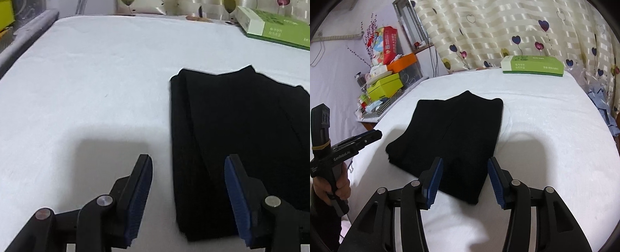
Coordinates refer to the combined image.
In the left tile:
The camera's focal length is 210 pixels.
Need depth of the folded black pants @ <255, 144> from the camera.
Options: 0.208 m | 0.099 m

0.208 m

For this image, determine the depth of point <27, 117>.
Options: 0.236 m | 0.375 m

0.236 m

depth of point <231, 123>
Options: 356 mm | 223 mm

223 mm

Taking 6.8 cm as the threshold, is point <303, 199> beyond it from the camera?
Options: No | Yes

Yes

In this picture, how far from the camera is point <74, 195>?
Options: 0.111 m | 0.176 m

0.176 m

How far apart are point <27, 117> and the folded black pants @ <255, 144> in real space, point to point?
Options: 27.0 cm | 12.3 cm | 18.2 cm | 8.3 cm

27.0 cm

